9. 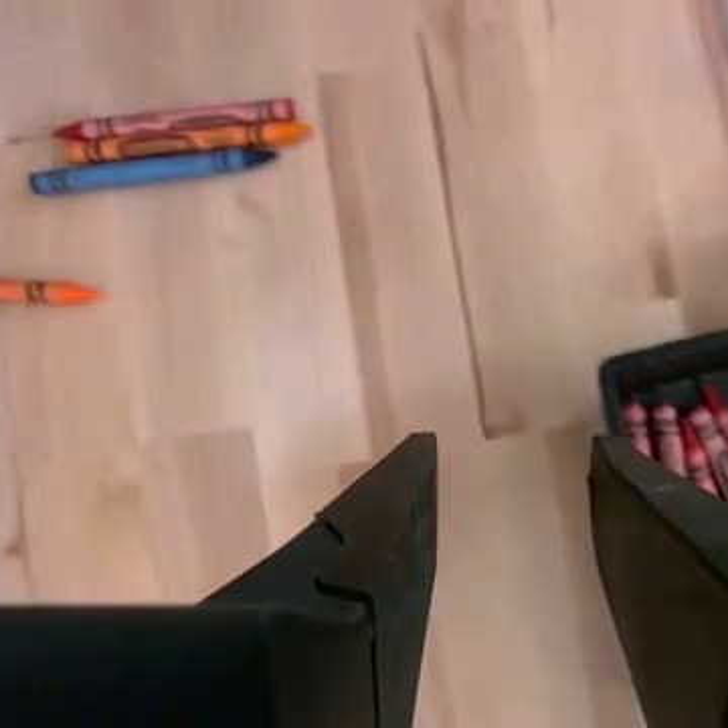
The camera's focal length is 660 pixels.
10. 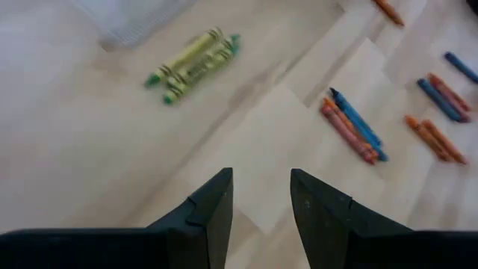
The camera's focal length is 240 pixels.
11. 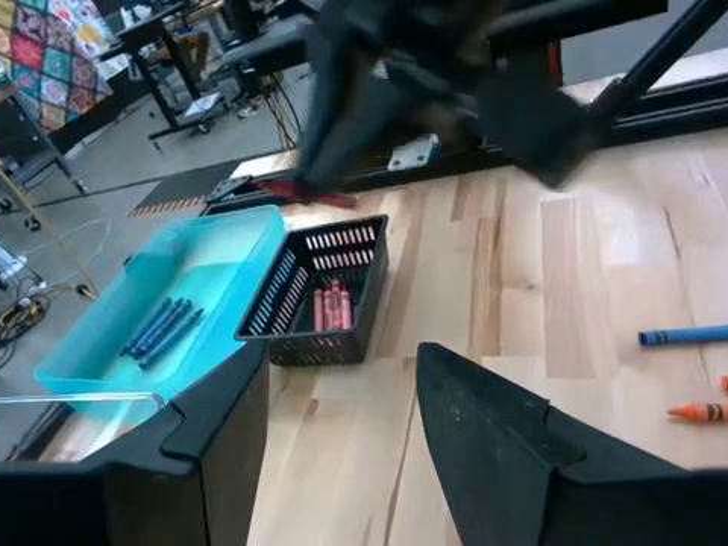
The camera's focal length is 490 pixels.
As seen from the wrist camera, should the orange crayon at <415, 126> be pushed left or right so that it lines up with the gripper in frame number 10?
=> left
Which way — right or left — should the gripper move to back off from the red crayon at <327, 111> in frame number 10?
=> left
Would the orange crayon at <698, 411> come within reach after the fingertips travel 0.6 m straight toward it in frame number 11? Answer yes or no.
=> yes
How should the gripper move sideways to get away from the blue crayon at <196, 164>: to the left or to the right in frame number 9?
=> right
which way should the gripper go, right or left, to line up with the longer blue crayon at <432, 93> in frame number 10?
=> right
